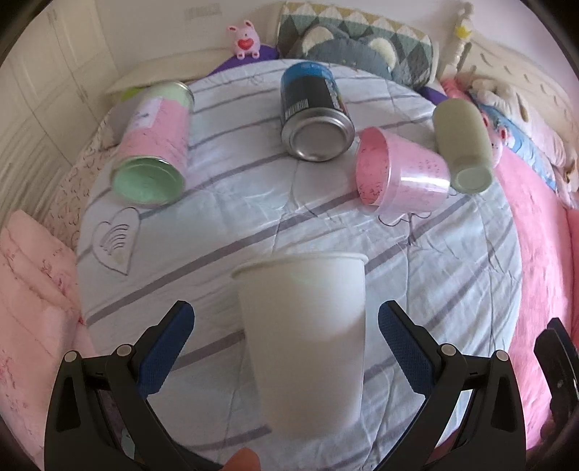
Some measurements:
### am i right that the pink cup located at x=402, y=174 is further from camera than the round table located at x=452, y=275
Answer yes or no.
No.

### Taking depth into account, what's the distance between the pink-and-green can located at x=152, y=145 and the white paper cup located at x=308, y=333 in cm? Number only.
16

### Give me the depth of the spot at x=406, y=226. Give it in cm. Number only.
17

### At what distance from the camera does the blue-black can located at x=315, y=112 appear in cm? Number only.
15

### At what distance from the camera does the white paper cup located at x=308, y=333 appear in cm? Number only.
8

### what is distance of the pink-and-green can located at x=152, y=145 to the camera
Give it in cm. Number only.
13

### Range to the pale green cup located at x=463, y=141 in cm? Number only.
16

